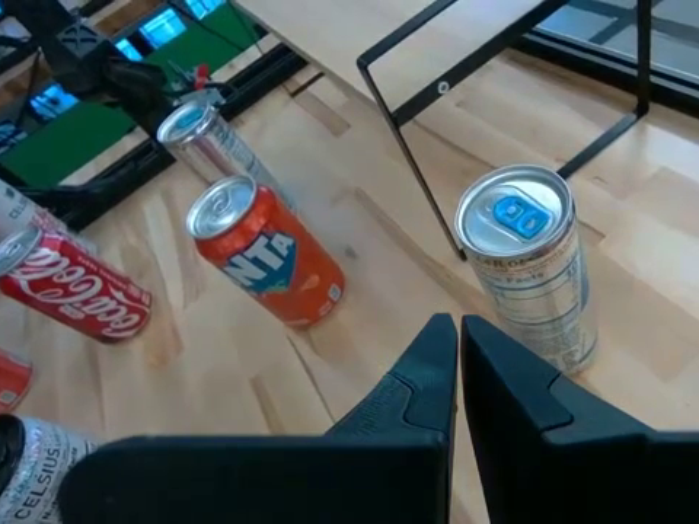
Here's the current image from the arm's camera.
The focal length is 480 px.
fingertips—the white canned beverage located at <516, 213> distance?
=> 0.106 metres.
